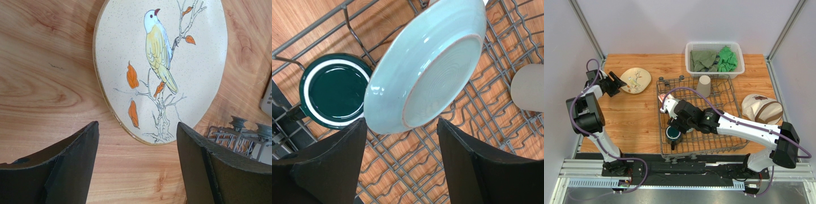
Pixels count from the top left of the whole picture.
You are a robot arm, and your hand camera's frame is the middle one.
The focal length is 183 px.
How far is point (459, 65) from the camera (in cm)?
21.8
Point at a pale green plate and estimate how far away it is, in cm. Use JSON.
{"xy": [424, 68], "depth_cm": 16.3}
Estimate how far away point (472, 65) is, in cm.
24.4
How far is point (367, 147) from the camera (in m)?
0.302
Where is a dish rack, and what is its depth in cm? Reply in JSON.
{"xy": [462, 110], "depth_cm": 32.9}
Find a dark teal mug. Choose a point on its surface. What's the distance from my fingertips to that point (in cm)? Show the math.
Where the fingertips would meet: pixel (402, 122), depth ~ 14.9 cm
Dark teal mug: pixel (335, 90), depth ~ 18.9 cm
Forward = object depth - fingertip depth = 18.9 - 14.9 = 4.0 cm
Right of the fingertips ~ -6.9 cm
Down from the fingertips ~ -2.8 cm
Distance = sqrt(forward**2 + right**2 + down**2) = sqrt(4.0**2 + (-6.9)**2 + (-2.8)**2) = 8.5 cm
